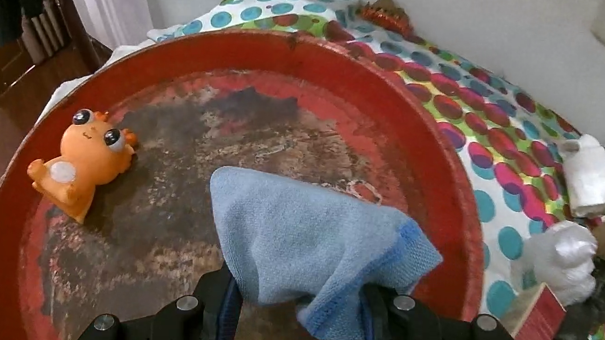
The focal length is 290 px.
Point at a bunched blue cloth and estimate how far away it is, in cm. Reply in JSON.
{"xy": [309, 227], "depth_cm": 9.7}
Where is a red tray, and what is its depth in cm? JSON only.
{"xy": [431, 119], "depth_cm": 15.5}
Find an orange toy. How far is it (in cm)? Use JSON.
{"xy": [80, 162], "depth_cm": 14.5}
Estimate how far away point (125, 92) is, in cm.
22.3
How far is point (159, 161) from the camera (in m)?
0.186
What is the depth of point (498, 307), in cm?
12.5
